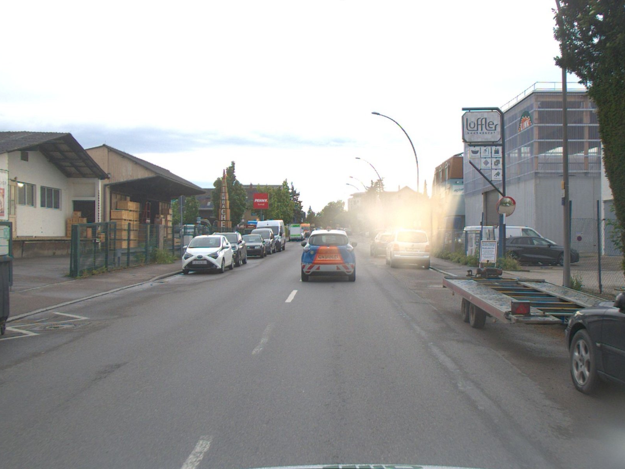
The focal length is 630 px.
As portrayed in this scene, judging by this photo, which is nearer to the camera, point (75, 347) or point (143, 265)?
point (75, 347)

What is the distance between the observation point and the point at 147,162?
5690cm

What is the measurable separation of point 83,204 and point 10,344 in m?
35.5

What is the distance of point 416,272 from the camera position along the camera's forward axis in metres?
24.2

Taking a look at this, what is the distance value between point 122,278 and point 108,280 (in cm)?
104

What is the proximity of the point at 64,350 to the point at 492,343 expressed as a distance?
5.95 meters

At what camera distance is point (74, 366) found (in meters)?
7.76

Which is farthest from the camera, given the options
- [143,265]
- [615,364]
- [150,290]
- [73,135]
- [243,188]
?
[243,188]

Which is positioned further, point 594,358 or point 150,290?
point 150,290

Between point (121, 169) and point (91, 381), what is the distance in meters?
42.5

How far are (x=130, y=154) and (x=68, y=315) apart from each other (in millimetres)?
41371

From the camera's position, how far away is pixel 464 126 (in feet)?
84.3

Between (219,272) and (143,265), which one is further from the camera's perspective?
(143,265)

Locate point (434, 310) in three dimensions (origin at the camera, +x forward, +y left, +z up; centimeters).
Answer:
(1240, -242, -144)

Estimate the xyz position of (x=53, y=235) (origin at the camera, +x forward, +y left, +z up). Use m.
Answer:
(40.41, 16.24, -0.03)

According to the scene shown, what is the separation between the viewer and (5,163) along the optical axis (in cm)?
3045

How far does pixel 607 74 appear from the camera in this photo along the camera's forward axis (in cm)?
1269

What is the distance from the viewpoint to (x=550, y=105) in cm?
5402

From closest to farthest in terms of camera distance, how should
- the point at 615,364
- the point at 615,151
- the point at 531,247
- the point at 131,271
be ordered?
1. the point at 615,364
2. the point at 615,151
3. the point at 131,271
4. the point at 531,247

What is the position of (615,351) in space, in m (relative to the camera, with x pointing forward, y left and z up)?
(5.53, -2.70, -1.00)

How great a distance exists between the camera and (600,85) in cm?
1304

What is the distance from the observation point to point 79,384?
6.64 meters

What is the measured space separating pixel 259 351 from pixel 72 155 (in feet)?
115
